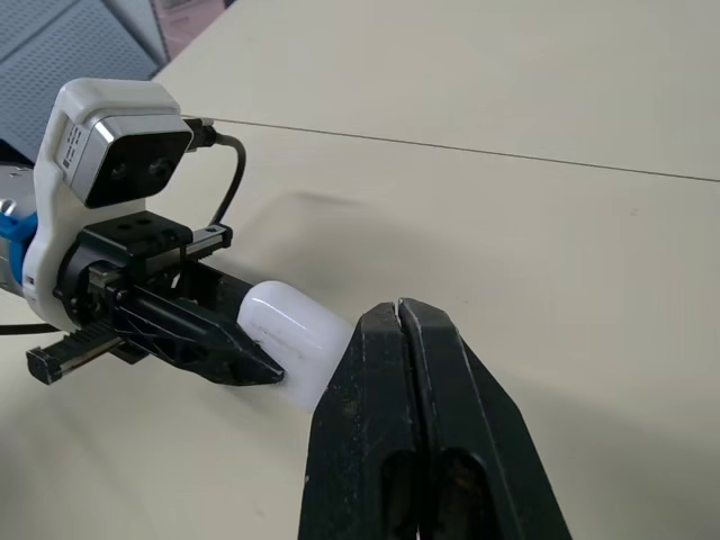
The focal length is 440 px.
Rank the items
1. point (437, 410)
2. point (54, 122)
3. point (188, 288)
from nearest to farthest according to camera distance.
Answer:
1. point (437, 410)
2. point (54, 122)
3. point (188, 288)

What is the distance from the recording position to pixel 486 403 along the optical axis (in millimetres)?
66

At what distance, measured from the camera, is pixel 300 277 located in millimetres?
256

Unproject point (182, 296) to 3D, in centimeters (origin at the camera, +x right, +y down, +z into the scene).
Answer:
(-8.8, 1.3, 21.4)

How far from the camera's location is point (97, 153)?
161 millimetres

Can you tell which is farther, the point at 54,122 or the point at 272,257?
the point at 272,257

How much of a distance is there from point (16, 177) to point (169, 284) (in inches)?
3.70

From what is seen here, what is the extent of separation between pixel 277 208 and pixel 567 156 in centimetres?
18.8

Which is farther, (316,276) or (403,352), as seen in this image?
(316,276)

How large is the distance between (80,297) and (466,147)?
22.0 cm

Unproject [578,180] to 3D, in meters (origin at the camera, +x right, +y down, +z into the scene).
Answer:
(0.108, -0.045, 0.214)

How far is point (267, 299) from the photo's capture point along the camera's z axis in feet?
0.52

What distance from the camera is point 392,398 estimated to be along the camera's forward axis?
0.210ft

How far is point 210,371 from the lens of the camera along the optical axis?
16.5 centimetres

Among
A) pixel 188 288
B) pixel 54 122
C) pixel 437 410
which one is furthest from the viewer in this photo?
pixel 188 288

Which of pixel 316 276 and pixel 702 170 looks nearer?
pixel 702 170

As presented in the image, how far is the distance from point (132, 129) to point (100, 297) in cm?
7.0

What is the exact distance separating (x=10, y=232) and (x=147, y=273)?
0.07 m

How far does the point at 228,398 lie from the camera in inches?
8.69

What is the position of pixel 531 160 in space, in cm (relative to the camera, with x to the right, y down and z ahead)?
(9.3, -6.0, 23.6)

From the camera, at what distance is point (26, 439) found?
10.70 inches

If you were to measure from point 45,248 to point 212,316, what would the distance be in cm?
8.2

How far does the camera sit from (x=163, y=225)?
8.21 inches
